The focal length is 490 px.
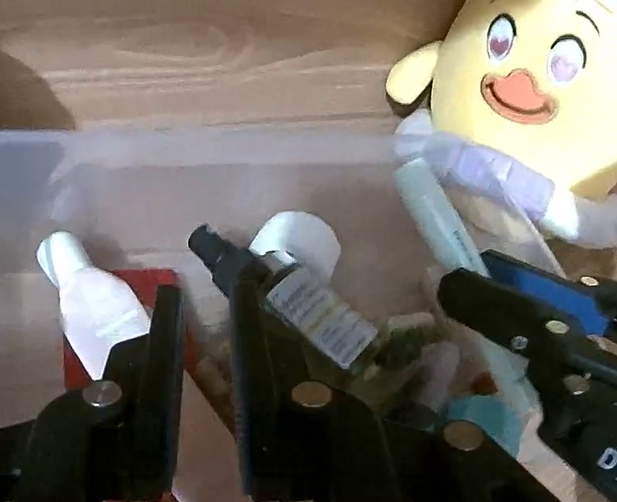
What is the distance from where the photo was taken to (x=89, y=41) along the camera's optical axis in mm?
225

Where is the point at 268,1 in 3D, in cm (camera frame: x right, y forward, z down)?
(-1.9, 25.7, -14.3)

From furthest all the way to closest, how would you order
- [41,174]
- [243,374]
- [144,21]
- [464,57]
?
[464,57], [144,21], [41,174], [243,374]

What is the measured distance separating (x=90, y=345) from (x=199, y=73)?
0.588ft

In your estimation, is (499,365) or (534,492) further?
(499,365)

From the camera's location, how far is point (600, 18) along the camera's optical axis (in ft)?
0.732

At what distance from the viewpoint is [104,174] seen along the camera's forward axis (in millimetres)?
180

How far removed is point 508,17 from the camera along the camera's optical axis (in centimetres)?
24.9

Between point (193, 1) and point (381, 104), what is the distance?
0.579 ft

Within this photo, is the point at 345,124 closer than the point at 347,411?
No

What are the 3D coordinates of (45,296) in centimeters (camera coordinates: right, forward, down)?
(-11.5, 19.6, 2.4)

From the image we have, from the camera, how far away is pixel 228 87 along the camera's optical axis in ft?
0.962

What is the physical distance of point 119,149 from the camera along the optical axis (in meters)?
0.172

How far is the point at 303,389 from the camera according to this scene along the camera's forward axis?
0.270 feet

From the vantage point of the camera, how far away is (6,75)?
215mm

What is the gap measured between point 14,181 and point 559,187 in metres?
0.265

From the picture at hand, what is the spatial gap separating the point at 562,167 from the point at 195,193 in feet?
0.653
